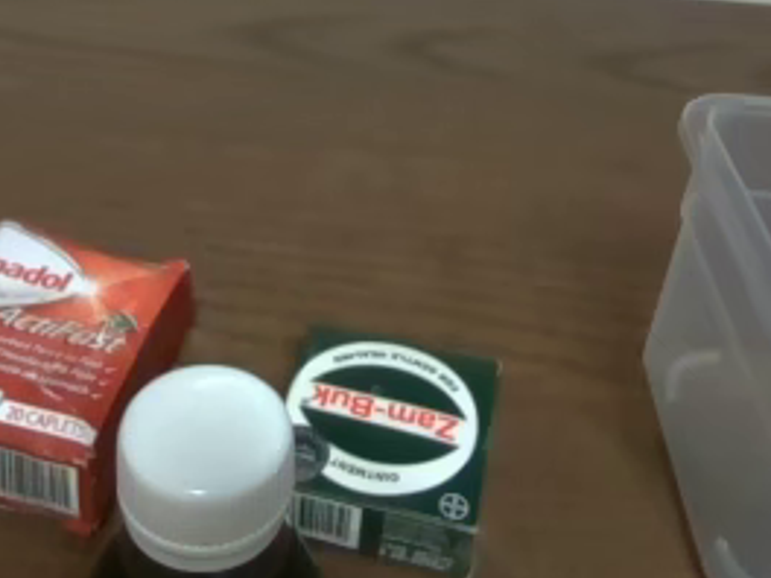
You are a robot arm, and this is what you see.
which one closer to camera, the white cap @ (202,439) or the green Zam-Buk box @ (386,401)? The white cap is closer.
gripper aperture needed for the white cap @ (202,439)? The white cap @ (202,439): about 2.9 cm.
